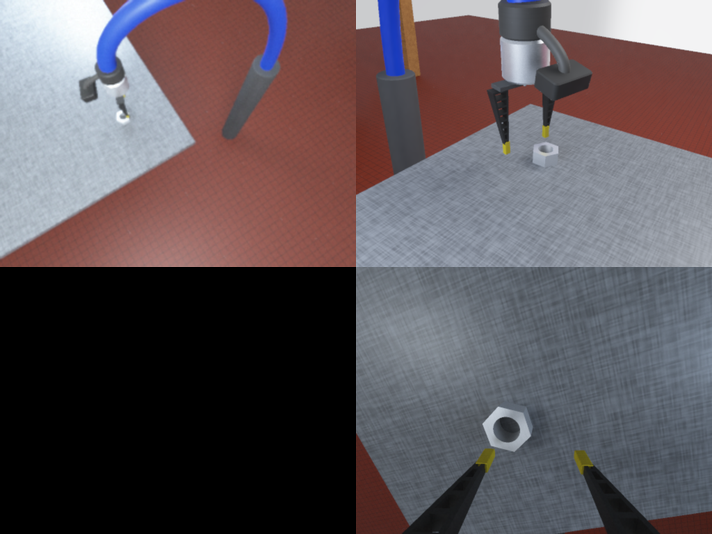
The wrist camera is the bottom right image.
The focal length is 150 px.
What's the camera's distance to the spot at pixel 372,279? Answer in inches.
5.2 in or so.
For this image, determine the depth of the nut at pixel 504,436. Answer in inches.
Somewhere near 5.7 in.
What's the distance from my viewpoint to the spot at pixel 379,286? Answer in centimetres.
Its depth is about 13.4 cm.
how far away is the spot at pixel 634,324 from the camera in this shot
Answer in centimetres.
About 12.5 cm from the camera.
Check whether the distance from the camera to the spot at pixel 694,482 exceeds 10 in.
Nope
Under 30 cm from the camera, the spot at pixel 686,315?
Yep
